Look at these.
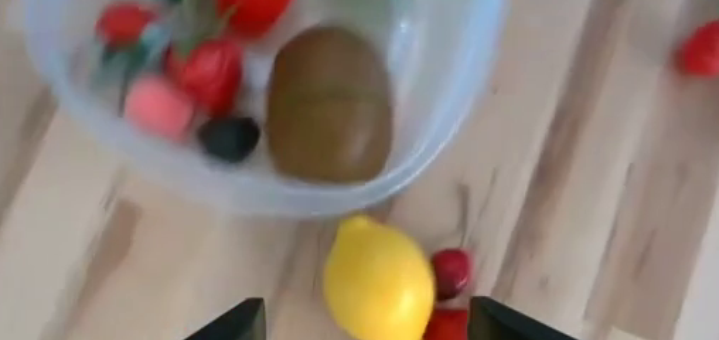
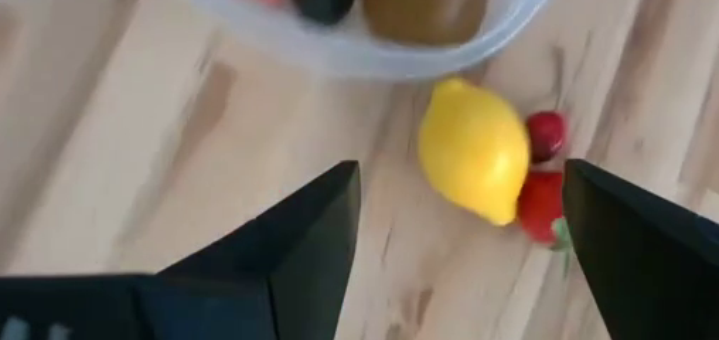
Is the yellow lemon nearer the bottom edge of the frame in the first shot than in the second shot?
yes

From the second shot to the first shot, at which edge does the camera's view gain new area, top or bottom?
top

